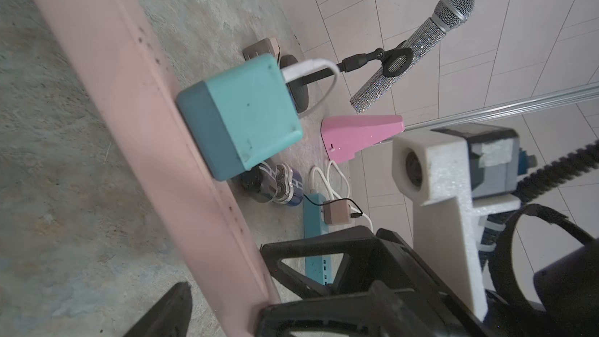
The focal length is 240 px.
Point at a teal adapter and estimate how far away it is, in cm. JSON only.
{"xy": [243, 119], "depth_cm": 9.6}
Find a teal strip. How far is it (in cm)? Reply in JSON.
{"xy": [313, 219], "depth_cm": 42.3}
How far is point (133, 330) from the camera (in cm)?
6.9
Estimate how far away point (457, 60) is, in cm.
68.7
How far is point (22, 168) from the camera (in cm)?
12.1
